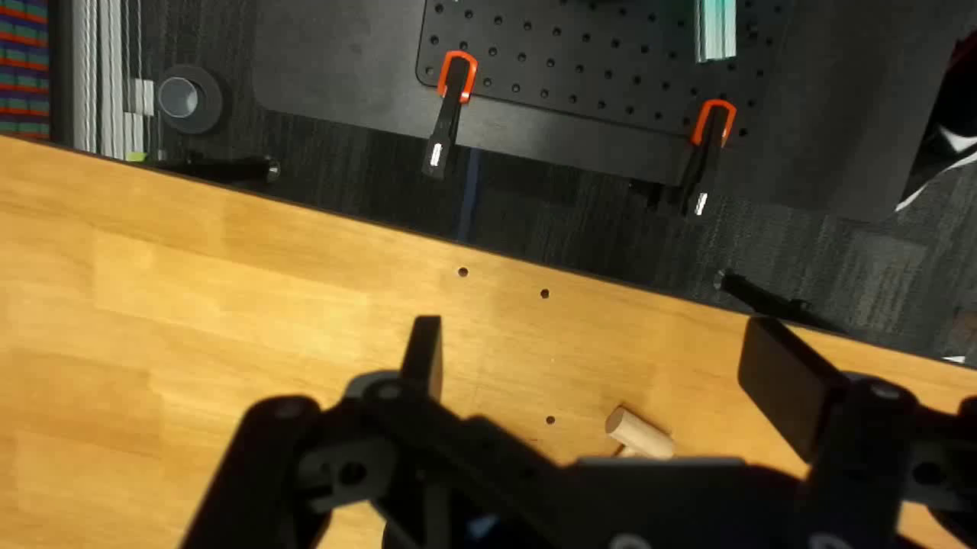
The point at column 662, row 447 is 1.2 inches above the work surface.
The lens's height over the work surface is 20.4 inches.
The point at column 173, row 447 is 0.0 inches above the work surface.
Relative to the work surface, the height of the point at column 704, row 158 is 0.7 inches.
